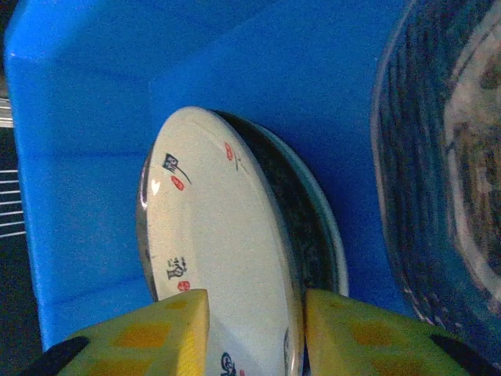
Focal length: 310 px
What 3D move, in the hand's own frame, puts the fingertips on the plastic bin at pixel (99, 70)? 0.103m to the left, then 0.055m up, then 0.147m forward
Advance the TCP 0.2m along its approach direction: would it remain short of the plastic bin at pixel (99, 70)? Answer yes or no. No
